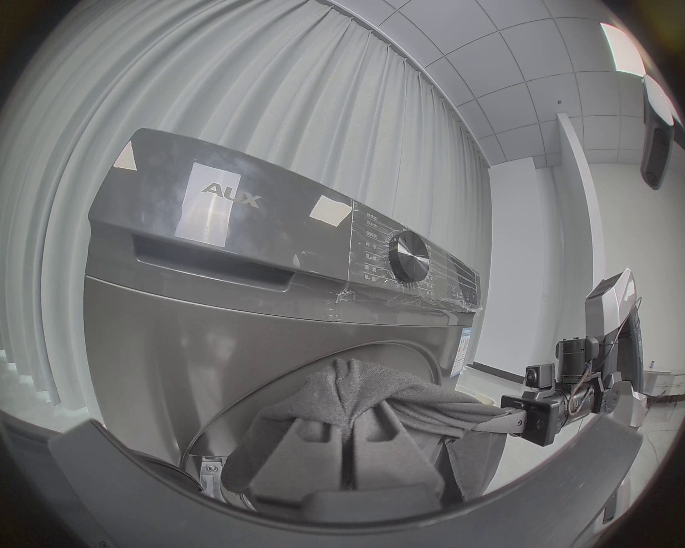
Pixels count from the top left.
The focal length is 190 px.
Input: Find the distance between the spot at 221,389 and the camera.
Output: Approximately 0.118 meters
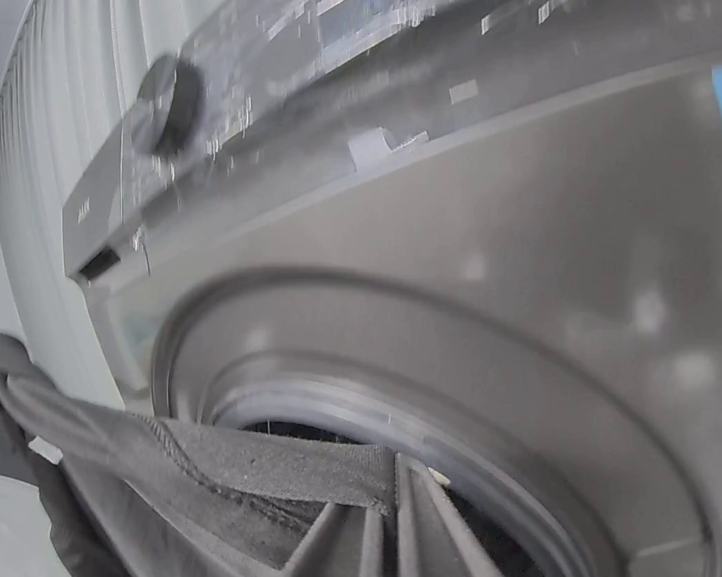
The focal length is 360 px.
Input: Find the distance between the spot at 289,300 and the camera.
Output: Approximately 0.187 meters
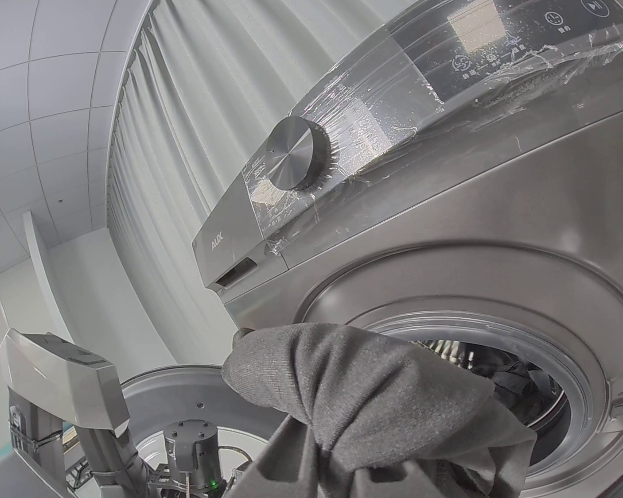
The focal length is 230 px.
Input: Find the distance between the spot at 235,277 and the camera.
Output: Approximately 0.324 meters
